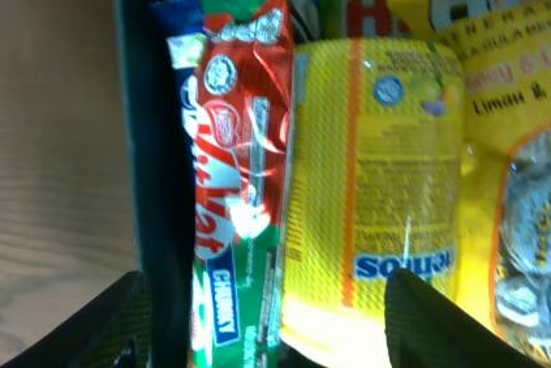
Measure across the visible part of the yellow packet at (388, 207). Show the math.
Actual size ≈ 4.5 cm
Edge pixels: (289, 203), (454, 210)
Size in pixels = √((454 − 289)² + (210 − 203)²) = 165 px
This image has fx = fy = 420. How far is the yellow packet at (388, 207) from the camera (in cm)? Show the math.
Depth = focal length × actual size ÷ size in pixels = 420 × 4.5 ÷ 165 = 11.5 cm
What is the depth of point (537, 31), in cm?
11.2
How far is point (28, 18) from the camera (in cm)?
23.9
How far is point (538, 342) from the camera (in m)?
0.12
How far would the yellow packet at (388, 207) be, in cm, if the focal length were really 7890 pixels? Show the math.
Depth = focal length × actual size ÷ size in pixels = 7890 × 4.5 ÷ 165 = 215.2 cm
